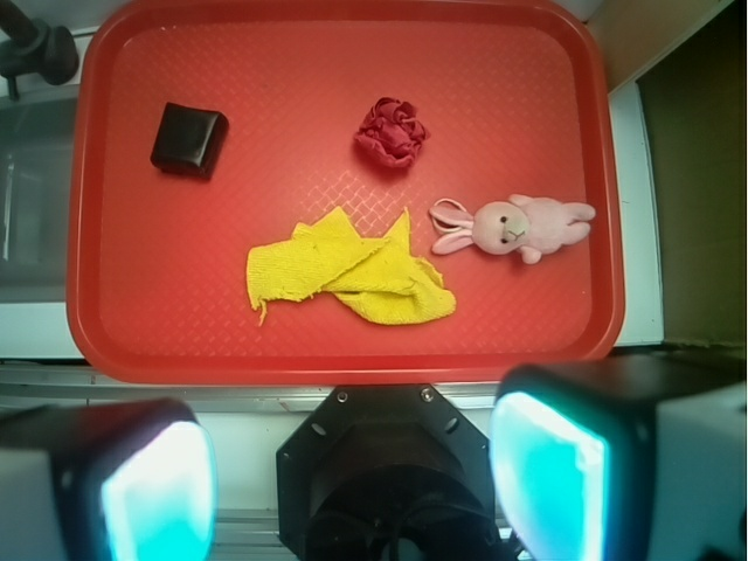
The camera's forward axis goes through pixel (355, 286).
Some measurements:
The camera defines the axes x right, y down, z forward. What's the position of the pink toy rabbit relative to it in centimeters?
[10.9, -3.9, 26.1]
